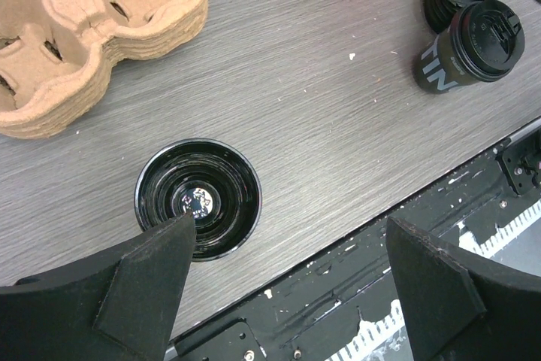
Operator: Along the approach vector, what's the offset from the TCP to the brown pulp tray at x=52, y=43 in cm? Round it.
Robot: About 18 centimetres
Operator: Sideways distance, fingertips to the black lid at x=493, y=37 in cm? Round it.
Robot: Right 22 centimetres
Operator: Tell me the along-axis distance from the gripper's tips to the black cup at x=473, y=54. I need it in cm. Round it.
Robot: About 24 centimetres
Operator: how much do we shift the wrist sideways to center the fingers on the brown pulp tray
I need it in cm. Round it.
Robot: Left 20 centimetres
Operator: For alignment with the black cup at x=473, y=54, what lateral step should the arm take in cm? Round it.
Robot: Right 19 centimetres
